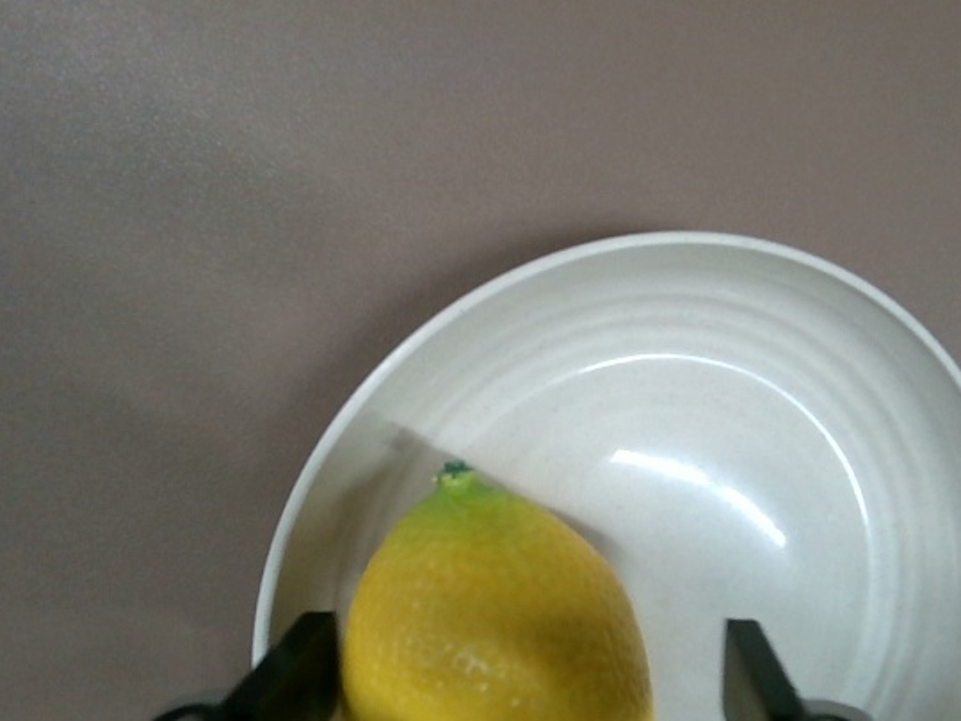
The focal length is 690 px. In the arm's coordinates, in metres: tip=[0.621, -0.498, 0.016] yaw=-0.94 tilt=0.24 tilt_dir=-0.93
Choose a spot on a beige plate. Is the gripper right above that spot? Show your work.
Beige plate: at (855, 476)
Where the gripper would land: (531, 654)
Gap right in the picture ≈ 0.093 m
Gap up in the picture ≈ 0.035 m
Picture right, in the arm's axes = (cos(yaw), sin(yaw)) = (cos(-0.94), sin(-0.94)) = (0.590, -0.808)
Picture up, in the arm's axes = (-sin(yaw), cos(yaw)) = (0.808, 0.590)
Move = gap right × picture right + gap up × picture up = 0.093 × (0.590, -0.808) + 0.035 × (0.808, 0.590) = (0.083, -0.054) m
Goal = tip + move = (0.621, -0.498) + (0.083, -0.054) = (0.704, -0.552) m
Length of the move = √(0.083² + (-0.054)²) = 0.099 m
Lined up (within 0.02 m)? 0.099 ≥ 0.02, so no
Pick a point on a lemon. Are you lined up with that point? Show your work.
Lemon: at (497, 643)
Where the gripper would land: (531, 654)
Gap right in the picture ≈ -0.013 m
Gap up in the picture ≈ 0.022 m
Picture right, in the arm's axes = (cos(yaw), sin(yaw)) = (cos(-0.94), sin(-0.94)) = (0.590, -0.808)
Picture up, in the arm's axes = (-sin(yaw), cos(yaw)) = (0.808, 0.590)
Move = gap right × picture right + gap up × picture up = -0.013 × (0.590, -0.808) + 0.022 × (0.808, 0.590) = (0.010, 0.023) m
Goal = tip + move = (0.621, -0.498) + (0.010, 0.023) = (0.631, -0.475) m
Length of the move = √(0.010² + 0.023²) = 0.025 m
Lined up (within 0.02 m)? 0.025 ≥ 0.02, so no
